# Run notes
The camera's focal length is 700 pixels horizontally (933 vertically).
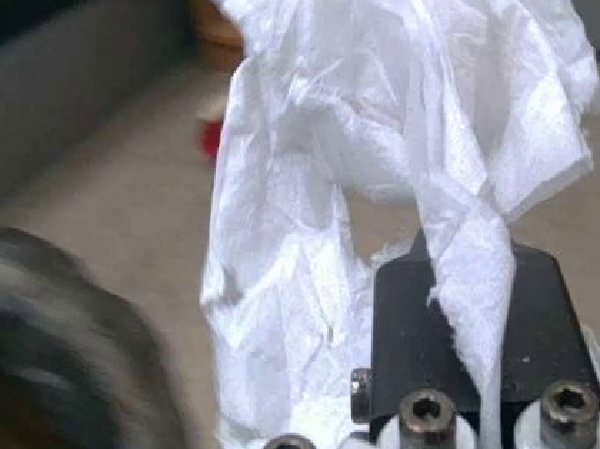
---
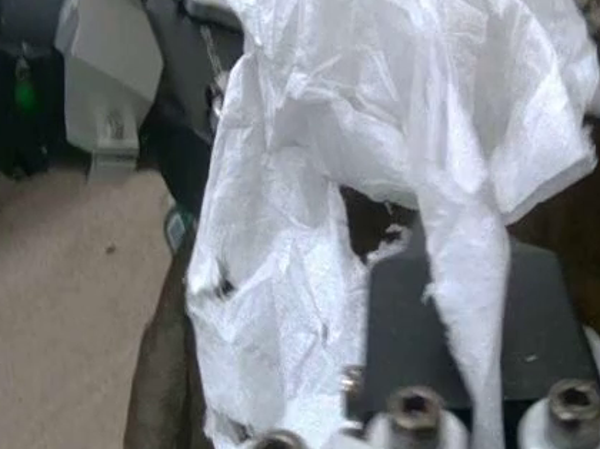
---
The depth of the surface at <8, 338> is 792 mm.
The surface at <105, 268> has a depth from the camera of 838 mm.
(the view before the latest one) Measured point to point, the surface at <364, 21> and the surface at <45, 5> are 1120 mm apart.
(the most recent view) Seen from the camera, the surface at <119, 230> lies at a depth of 877 mm.
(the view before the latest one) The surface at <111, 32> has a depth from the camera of 1262 mm.
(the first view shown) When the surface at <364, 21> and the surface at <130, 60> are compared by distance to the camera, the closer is the surface at <364, 21>.
